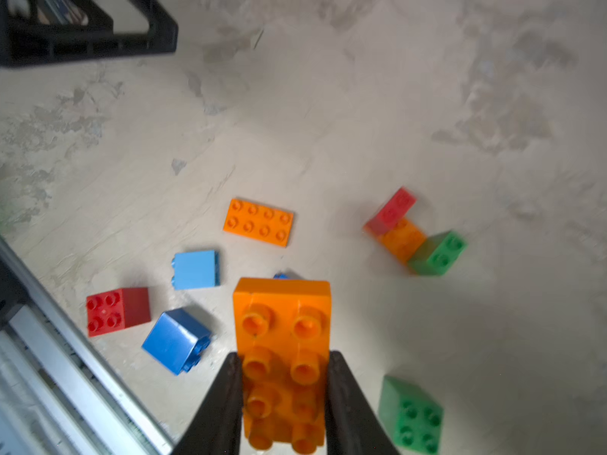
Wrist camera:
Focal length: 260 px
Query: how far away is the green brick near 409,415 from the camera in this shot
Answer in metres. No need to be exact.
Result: about 0.20 metres
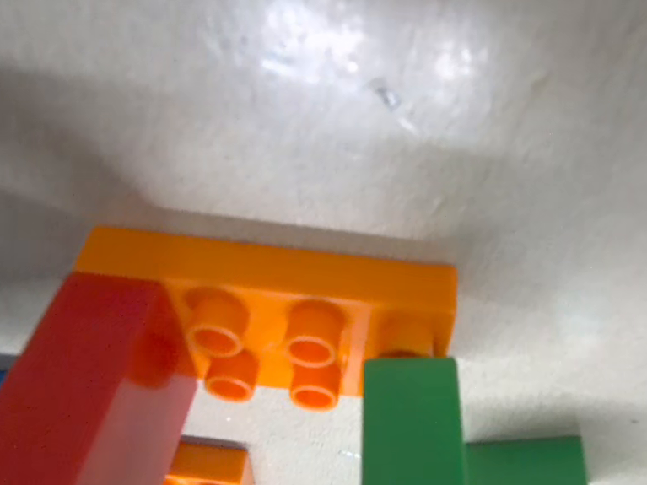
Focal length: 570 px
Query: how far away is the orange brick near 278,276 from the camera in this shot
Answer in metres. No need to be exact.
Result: about 0.10 metres
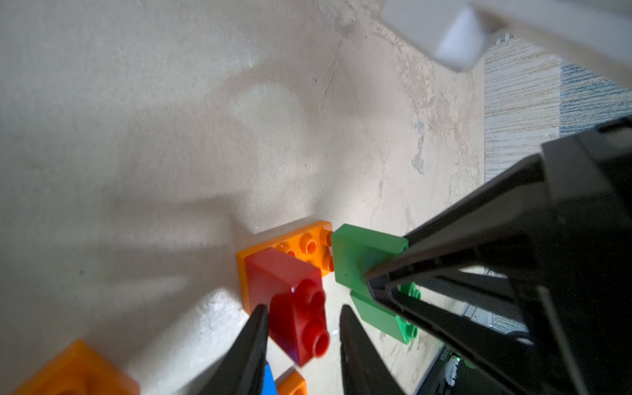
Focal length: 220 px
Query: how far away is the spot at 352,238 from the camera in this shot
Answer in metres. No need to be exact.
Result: about 0.12 metres
